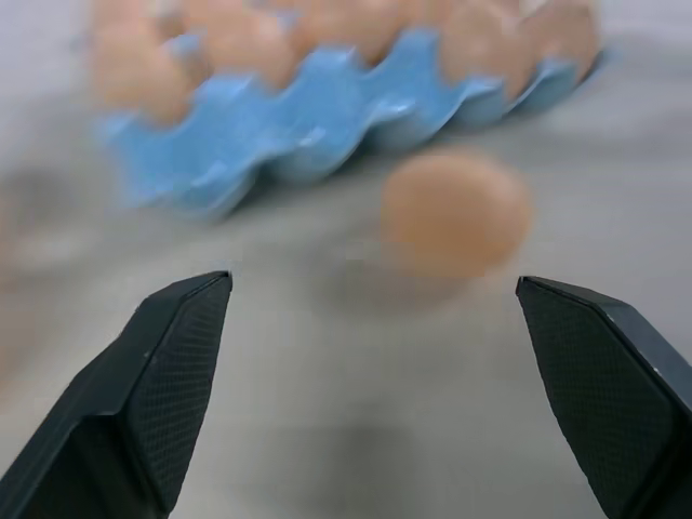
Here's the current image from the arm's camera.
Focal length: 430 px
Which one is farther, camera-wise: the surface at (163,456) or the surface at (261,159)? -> The surface at (261,159)
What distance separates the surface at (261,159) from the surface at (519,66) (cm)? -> Around 12.0 cm
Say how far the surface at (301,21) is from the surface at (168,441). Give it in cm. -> Around 17.4 cm
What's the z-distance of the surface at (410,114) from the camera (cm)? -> Around 17.5 cm
